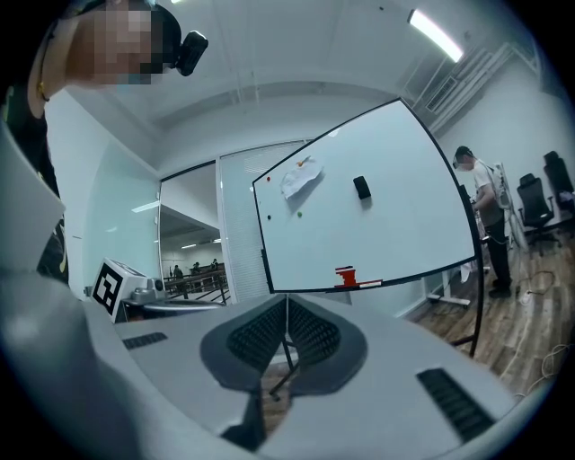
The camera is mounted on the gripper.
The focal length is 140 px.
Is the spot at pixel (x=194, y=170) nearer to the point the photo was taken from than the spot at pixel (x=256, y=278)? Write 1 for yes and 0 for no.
0
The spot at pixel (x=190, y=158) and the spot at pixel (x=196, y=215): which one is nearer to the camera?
the spot at pixel (x=190, y=158)
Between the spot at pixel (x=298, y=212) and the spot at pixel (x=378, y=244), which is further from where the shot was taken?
the spot at pixel (x=298, y=212)
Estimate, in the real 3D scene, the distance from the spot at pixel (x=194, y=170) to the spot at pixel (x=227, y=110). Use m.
around 1.19 metres
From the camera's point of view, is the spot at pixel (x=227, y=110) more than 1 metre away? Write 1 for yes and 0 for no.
1
